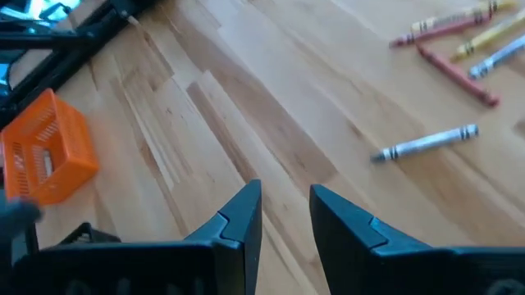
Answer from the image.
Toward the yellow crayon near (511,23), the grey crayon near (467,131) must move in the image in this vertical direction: up.
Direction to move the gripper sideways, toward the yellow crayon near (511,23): right.
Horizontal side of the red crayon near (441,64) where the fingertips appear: left
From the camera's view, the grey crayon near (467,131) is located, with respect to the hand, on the right.
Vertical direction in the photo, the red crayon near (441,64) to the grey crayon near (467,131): down.
